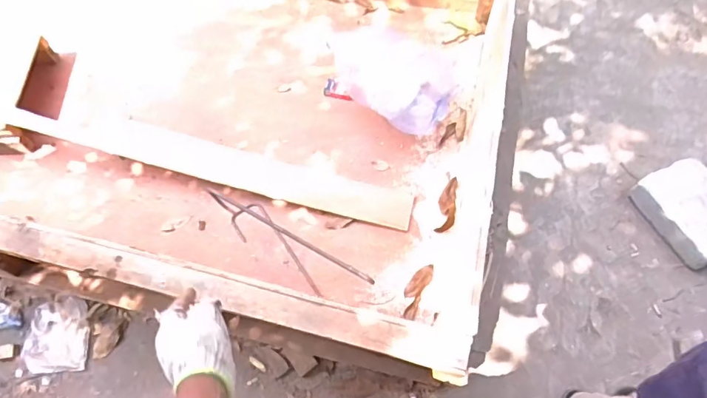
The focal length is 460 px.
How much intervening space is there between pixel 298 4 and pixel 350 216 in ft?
2.795

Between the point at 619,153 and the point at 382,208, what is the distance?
0.798 m

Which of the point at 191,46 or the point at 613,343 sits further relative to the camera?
the point at 191,46

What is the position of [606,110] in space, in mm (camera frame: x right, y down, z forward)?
(871, -304, 1589)

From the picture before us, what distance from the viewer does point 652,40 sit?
1.668 meters

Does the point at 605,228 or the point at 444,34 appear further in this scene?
the point at 444,34

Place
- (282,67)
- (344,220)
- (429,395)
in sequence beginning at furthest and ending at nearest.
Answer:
(282,67) → (344,220) → (429,395)

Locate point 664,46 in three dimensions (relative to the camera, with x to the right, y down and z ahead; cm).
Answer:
(111.4, -54.7, 165.5)

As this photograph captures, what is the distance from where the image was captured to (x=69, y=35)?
5.434ft

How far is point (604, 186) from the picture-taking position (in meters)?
1.453

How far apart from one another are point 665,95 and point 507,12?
0.780 m

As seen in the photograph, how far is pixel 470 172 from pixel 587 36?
78.5 cm

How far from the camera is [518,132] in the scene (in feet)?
5.076

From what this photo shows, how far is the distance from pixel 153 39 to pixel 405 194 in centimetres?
105.9

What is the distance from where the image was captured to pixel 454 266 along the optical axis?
130.2 centimetres

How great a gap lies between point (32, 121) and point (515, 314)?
1556 mm

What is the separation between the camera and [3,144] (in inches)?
55.61

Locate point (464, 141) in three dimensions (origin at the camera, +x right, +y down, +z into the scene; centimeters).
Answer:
(34.9, -18.0, 144.9)

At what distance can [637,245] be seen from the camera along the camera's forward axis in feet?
4.470

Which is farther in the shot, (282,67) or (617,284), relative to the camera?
(282,67)

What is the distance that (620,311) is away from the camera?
128.8cm

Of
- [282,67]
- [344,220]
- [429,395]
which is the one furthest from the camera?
[282,67]

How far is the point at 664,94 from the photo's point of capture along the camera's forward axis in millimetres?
1581
